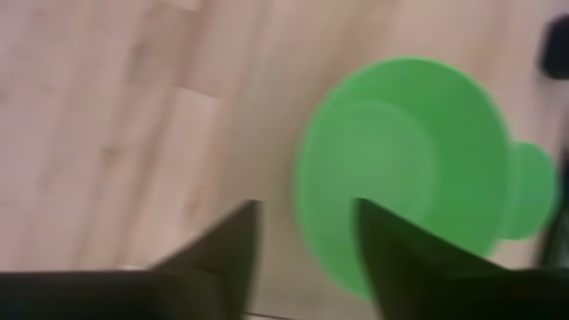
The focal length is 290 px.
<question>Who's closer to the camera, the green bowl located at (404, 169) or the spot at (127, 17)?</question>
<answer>The green bowl located at (404, 169)</answer>
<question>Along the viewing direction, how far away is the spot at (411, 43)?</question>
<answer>18.7cm</answer>
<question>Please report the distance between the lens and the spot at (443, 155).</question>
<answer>17.9cm</answer>
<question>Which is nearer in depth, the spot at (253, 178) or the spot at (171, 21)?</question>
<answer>The spot at (253, 178)</answer>
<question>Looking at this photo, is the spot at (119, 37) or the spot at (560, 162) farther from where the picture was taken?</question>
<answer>The spot at (560, 162)</answer>
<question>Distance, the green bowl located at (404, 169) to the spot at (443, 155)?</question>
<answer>2.4cm</answer>
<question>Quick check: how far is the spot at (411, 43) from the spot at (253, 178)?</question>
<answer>13.5cm</answer>
